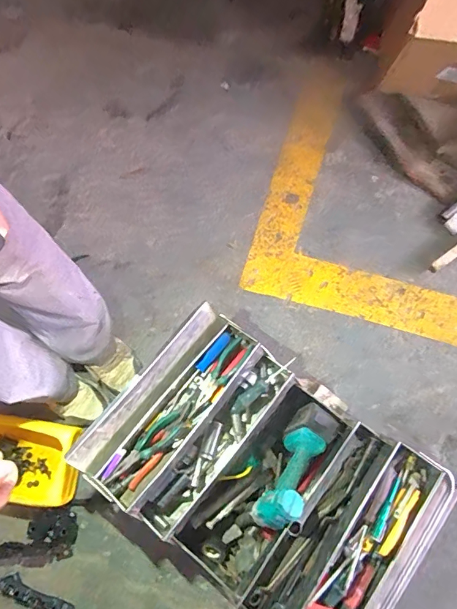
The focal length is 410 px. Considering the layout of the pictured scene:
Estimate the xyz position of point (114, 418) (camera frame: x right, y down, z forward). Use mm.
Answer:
(-224, 226, 776)

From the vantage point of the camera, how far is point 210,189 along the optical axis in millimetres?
1220

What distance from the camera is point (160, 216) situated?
1.187 metres

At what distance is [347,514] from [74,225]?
1.006 meters

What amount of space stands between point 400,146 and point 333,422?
832mm

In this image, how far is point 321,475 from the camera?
0.792m

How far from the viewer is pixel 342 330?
3.385 ft

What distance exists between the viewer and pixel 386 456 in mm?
764

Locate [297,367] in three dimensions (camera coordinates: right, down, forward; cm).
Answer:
(16.9, 15.8, 100.0)

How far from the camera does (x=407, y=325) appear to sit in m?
1.040

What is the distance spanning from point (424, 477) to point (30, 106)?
5.137ft

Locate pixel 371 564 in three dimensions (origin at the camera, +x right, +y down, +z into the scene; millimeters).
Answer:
(254, 463, 686)

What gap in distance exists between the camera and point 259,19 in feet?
4.880

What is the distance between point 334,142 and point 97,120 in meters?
0.732

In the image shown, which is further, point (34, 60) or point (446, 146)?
point (34, 60)

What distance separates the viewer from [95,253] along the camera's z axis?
3.749 feet

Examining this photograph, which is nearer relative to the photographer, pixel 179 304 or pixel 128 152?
pixel 179 304

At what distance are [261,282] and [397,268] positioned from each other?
360 mm

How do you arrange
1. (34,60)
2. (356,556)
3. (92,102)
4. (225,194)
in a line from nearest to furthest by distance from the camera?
(356,556) < (225,194) < (92,102) < (34,60)

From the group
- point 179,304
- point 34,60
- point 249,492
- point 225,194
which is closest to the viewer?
point 249,492

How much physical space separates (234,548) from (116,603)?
11.06 inches

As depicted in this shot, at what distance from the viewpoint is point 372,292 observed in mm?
1074

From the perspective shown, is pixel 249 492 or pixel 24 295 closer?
pixel 24 295
